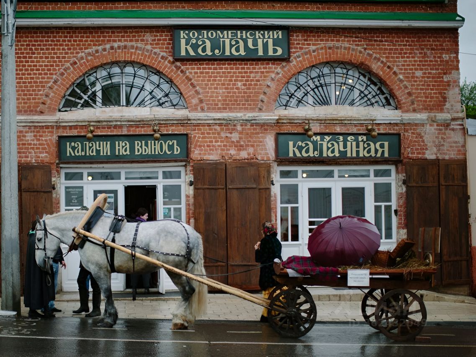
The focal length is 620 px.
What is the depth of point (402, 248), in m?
8.586
